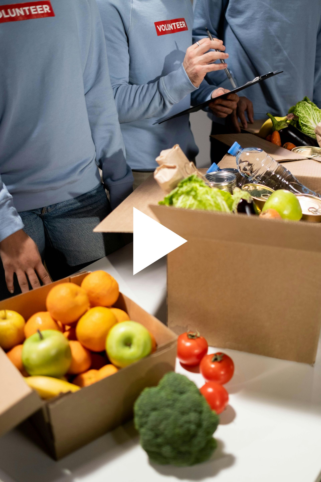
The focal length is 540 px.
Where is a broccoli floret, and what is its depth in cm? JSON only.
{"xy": [175, 422], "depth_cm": 87.6}
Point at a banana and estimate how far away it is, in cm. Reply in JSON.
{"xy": [49, 386], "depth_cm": 91.3}
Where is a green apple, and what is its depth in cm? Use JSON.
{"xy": [46, 354], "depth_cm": 92.3}
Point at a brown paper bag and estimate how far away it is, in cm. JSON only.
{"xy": [173, 168], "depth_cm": 110.8}
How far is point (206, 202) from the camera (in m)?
1.07
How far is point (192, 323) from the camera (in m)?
1.18
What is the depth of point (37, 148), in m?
1.53
